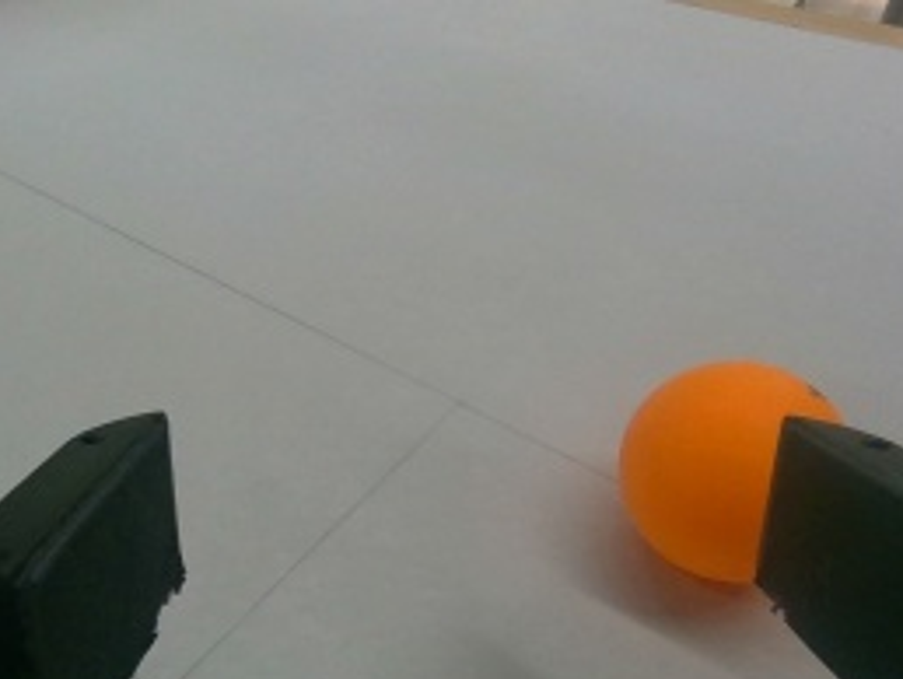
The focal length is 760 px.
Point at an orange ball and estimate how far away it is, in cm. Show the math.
Location: (701, 442)
Opposite edges: (662, 557), (764, 366)
Span in the image = sqrt((764 - 662)**2 + (557 - 366)**2) = 217 px
Physical span ~ 3.8 cm
Distance from the camera = focal length * physical span / span in the image = 760 * 3.8 / 217 = 13.3 cm
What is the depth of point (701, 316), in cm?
20.5
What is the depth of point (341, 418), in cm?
18.0
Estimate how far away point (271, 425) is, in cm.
17.9
